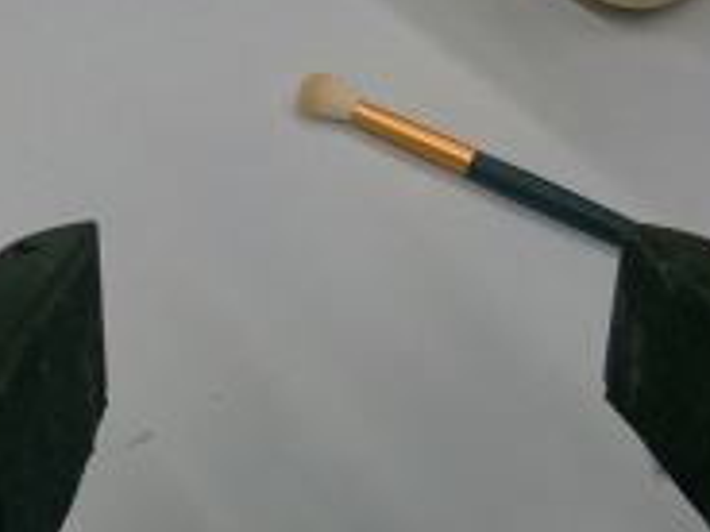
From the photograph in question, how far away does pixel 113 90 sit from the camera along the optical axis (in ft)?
0.77

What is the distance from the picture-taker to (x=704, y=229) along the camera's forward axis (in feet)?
0.75

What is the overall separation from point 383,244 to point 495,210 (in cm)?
3.2

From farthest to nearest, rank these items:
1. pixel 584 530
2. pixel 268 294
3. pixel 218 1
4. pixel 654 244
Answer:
1. pixel 218 1
2. pixel 268 294
3. pixel 584 530
4. pixel 654 244

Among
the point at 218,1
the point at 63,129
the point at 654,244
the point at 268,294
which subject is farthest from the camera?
the point at 218,1

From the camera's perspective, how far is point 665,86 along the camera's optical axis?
0.25 meters

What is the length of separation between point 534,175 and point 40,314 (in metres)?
0.18

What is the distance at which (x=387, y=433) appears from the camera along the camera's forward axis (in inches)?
7.52

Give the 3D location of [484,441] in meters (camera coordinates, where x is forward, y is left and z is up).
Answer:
(0.192, -0.028, -0.039)

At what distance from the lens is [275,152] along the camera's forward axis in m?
0.23

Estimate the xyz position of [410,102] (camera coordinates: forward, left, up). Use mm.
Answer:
(243, -16, 48)

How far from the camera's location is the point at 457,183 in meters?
0.23

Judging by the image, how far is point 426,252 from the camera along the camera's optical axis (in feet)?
0.71

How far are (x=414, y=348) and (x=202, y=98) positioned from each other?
95mm

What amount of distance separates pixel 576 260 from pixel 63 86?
15.0cm

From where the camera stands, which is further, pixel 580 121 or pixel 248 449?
pixel 580 121

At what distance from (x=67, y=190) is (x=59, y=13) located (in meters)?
0.07

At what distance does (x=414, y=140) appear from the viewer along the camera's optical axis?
0.23 m

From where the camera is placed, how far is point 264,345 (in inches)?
7.83

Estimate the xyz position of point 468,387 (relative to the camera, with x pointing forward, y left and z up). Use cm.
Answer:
(19.8, -2.6, -2.8)

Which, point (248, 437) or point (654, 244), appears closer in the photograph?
point (654, 244)

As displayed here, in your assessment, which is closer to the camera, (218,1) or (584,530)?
(584,530)
